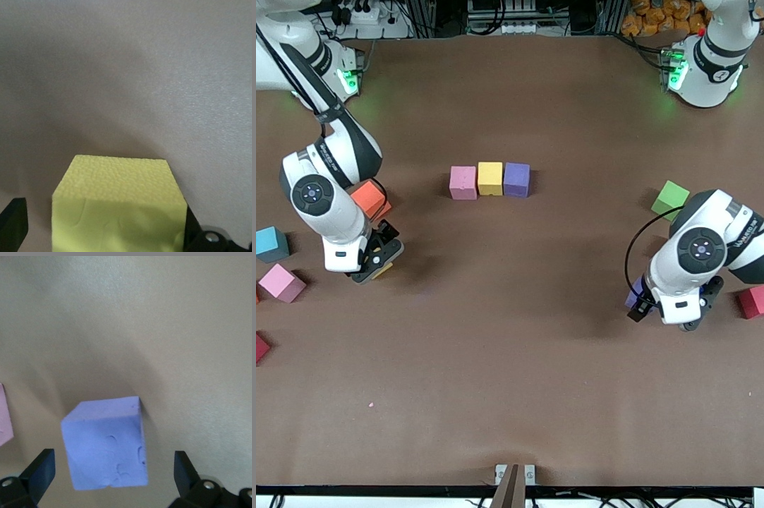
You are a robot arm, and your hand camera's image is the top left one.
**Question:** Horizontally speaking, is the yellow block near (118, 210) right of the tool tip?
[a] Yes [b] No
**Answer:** a

